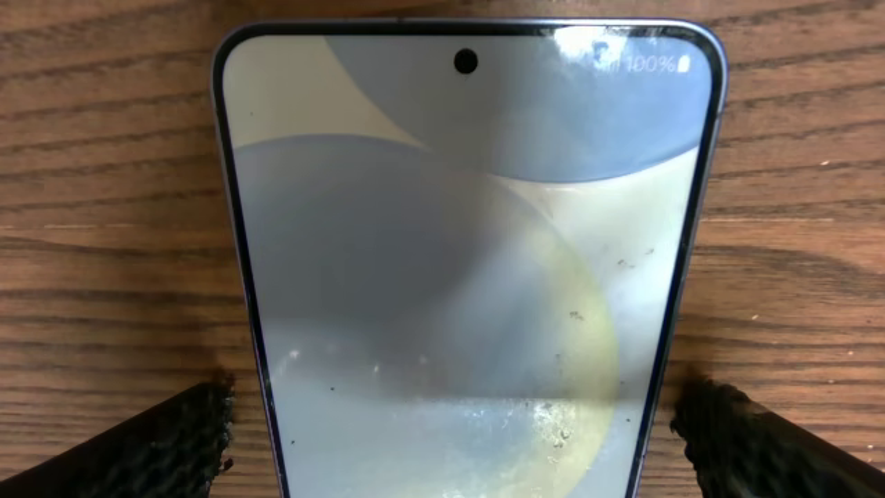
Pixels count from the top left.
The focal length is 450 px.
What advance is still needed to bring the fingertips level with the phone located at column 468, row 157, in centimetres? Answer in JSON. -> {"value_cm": 0.6}
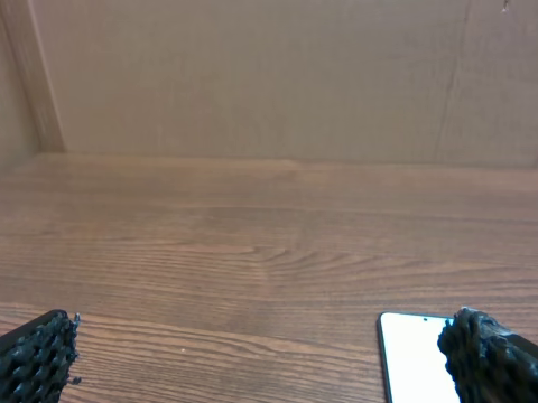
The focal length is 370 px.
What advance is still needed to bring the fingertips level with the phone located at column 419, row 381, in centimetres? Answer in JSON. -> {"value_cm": 10.5}
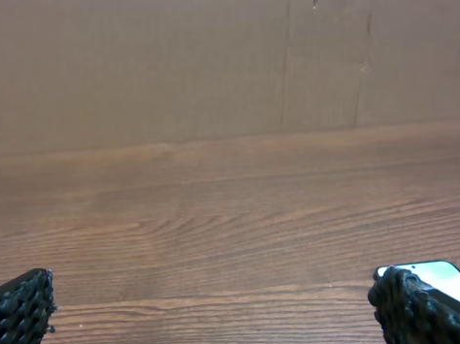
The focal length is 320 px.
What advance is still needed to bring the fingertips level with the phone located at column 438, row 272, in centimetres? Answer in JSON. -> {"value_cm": 15.2}
